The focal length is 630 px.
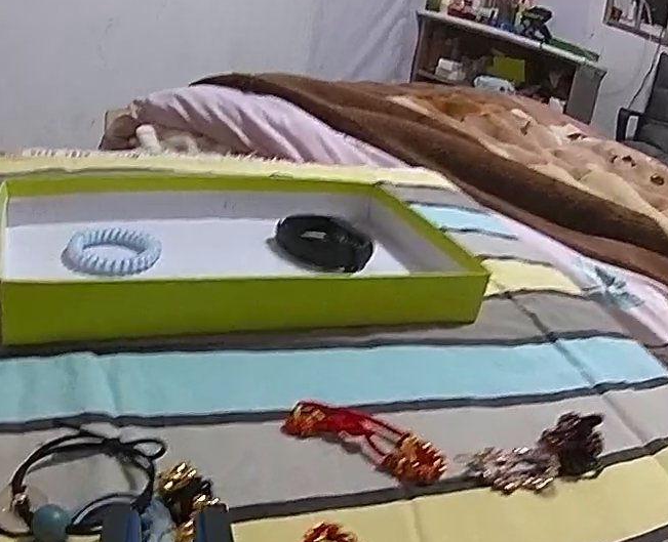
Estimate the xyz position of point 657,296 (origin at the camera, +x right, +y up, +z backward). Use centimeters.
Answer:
(37.3, -1.6, -65.3)

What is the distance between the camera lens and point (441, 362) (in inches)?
13.42

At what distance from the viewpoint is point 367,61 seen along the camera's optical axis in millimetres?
2369

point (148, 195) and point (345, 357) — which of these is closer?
point (345, 357)

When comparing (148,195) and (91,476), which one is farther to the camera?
(148,195)

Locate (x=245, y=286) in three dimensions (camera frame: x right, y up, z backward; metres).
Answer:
(-0.043, -0.007, -0.304)

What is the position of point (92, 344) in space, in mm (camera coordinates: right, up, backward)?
(-114, -34, -282)

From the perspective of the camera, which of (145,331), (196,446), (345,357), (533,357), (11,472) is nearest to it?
(11,472)

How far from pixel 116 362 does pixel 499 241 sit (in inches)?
14.33

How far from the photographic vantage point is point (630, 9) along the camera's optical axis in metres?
2.422

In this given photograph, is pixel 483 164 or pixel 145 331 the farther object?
pixel 483 164

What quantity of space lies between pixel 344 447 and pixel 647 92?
9.002 feet

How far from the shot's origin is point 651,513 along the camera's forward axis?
26.7cm

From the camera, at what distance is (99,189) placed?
401mm

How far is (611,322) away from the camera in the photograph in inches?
17.62

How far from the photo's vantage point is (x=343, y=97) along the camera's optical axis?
91.8 centimetres

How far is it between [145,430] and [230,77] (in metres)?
0.752

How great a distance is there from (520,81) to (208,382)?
2598 millimetres

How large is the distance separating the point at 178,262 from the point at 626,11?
2.774 m

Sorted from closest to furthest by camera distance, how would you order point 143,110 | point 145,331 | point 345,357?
point 145,331, point 345,357, point 143,110

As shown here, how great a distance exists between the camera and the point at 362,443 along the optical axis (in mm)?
266

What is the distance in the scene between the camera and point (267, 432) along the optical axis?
0.845ft

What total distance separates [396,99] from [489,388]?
81.5cm
